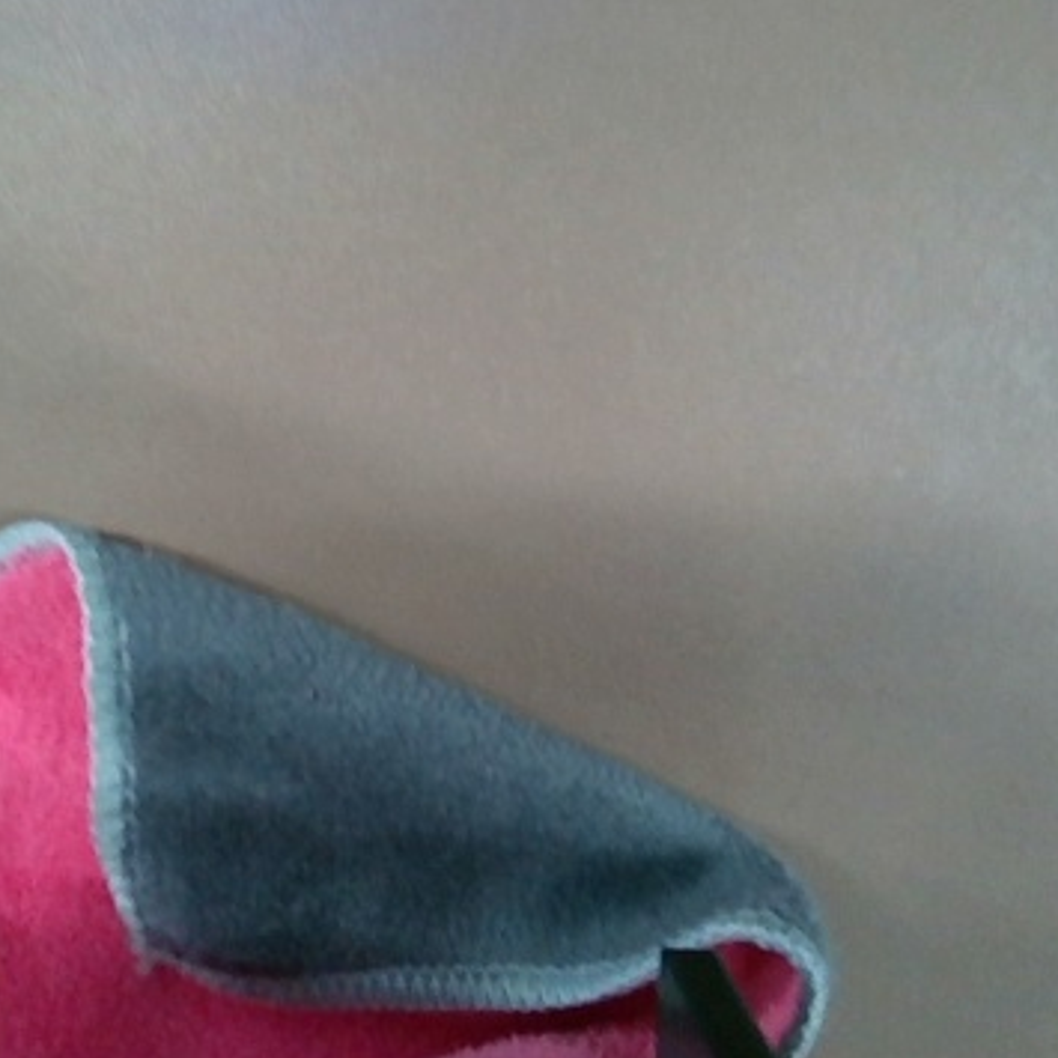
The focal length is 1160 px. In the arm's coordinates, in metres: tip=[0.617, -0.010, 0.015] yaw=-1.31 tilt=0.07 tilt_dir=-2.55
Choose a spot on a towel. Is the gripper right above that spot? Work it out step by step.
Towel: at (323, 925)
Where the gripper would land: (332, 945)
Gap right in the image ~ -0.001 m
Gap up in the image ~ 0.003 m
Image right, in the arm's axes = (cos(yaw), sin(yaw)) = (cos(-1.31), sin(-1.31)) = (0.258, -0.966)
Image up, in the arm's axes = (-sin(yaw), cos(yaw)) = (0.966, 0.258)
Move = gap right * image right + gap up * image up = -0.001 * (0.258, -0.966) + 0.003 * (0.966, 0.258) = (0.003, 0.002) m
Target = tip + move = (0.617, -0.010) + (0.003, 0.002) = (0.620, -0.008) m
Distance to move = sqrt(0.003**2 + 0.002**2) = 0.004 m
Lined up (within 0.02 m)? 0.004 < 0.02, so yes
